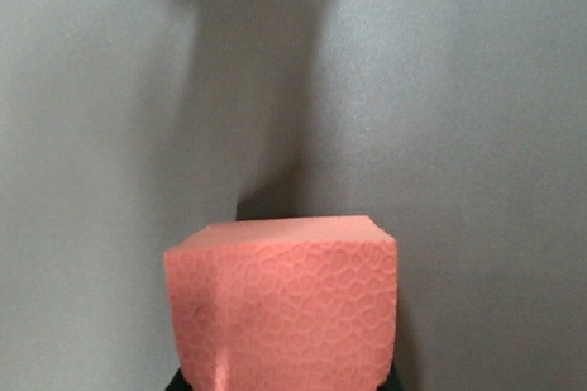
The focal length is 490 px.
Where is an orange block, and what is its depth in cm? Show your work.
Pixel: (285, 304)
Endpoints: (177, 346), (393, 337)
Apparent size = sqrt((393 - 177)^2 + (346 - 337)^2) = 216 px
Real size ≈ 5.6 cm
Depth = focal length * real size / apparent size = 490 * 5.6 / 216 = 12.7 cm
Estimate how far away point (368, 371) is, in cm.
12.8
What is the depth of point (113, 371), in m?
0.200
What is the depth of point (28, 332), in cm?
20.7
